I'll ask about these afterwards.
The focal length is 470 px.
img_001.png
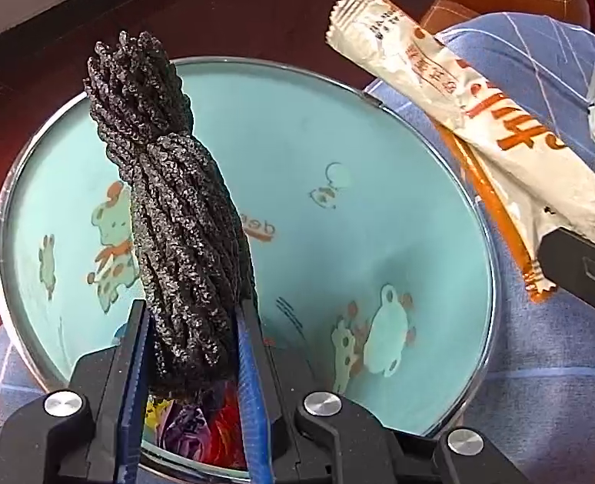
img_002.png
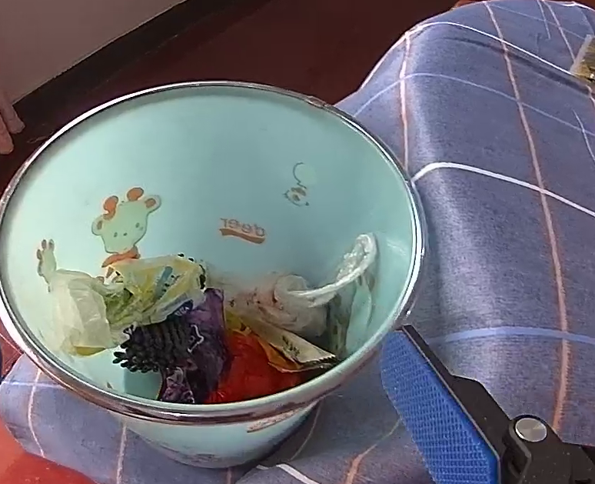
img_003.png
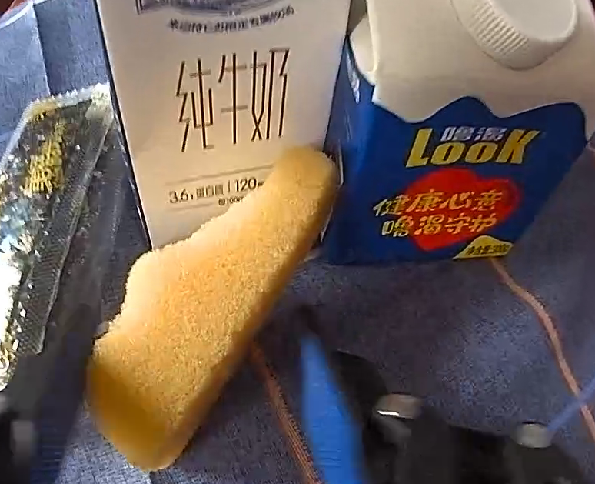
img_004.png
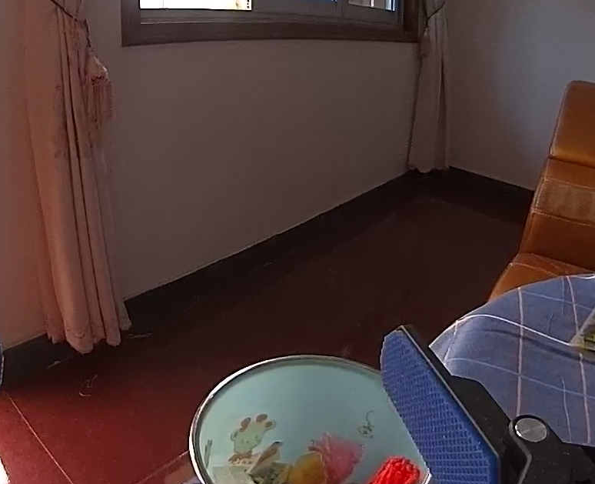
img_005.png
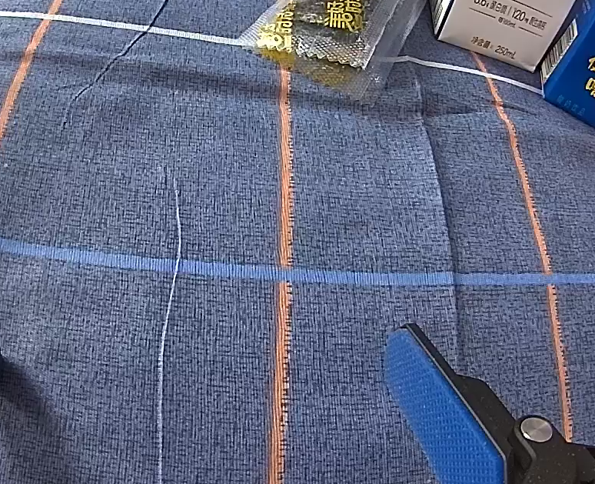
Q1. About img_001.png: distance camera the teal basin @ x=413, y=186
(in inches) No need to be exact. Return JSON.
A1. {"result_in": 10}

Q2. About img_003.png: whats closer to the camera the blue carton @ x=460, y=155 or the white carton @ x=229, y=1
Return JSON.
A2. {"result": "white carton"}

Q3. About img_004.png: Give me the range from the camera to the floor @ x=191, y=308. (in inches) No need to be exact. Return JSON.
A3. {"result_in": 61}

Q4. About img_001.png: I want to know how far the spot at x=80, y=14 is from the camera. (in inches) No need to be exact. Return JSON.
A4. {"result_in": 46}

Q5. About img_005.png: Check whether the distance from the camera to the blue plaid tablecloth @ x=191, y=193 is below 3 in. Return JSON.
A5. {"result": false}

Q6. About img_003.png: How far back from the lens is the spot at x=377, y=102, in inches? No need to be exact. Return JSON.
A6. {"result_in": 4}

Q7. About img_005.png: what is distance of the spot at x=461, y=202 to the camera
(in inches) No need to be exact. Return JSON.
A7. {"result_in": 6}

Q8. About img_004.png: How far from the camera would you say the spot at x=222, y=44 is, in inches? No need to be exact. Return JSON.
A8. {"result_in": 53}

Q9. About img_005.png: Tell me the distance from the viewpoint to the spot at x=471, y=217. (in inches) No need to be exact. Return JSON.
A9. {"result_in": 6}

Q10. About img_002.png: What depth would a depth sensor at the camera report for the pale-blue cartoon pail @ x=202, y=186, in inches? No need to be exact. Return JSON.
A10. {"result_in": 14}

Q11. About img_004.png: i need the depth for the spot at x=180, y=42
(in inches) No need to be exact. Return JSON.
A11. {"result_in": 48}

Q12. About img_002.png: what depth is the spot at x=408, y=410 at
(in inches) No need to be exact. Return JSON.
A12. {"result_in": 4}

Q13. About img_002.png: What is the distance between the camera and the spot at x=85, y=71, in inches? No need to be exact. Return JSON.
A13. {"result_in": 47}

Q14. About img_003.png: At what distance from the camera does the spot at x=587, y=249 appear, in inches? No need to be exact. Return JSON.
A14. {"result_in": 7}

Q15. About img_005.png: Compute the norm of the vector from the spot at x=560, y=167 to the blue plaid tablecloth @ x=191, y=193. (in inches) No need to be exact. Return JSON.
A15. {"result_in": 6}

